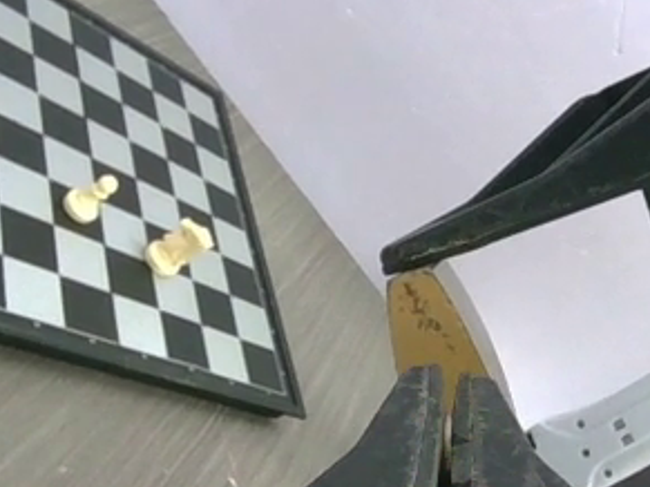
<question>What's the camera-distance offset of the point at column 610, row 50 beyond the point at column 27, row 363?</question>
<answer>28.8 cm behind.</answer>
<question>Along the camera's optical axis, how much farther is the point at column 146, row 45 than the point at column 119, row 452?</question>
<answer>By about 24.0 cm.</answer>
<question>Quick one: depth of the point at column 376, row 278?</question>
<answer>I'd say 94.4 cm.</answer>
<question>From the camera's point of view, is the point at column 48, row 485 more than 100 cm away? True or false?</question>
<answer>false</answer>
